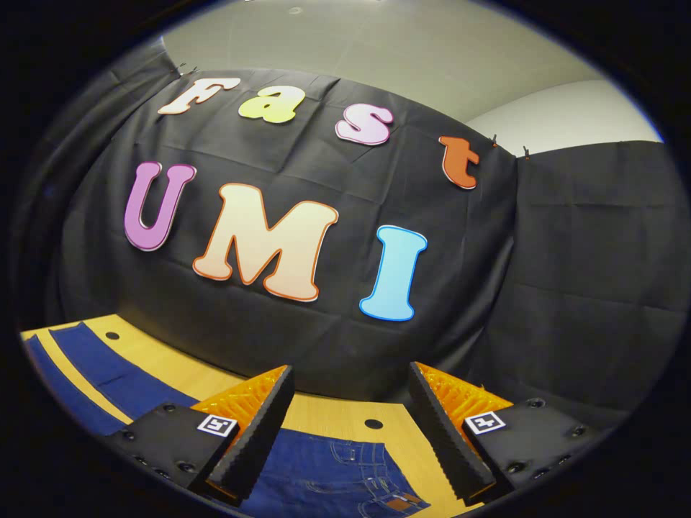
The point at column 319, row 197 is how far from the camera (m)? Around 0.594 m
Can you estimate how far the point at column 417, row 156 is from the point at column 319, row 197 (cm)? Around 37.6 cm
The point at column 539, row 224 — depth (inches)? Around 25.2 in
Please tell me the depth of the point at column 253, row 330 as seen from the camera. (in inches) Around 21.8 in
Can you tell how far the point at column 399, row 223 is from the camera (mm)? Around 640 mm
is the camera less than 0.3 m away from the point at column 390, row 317 No
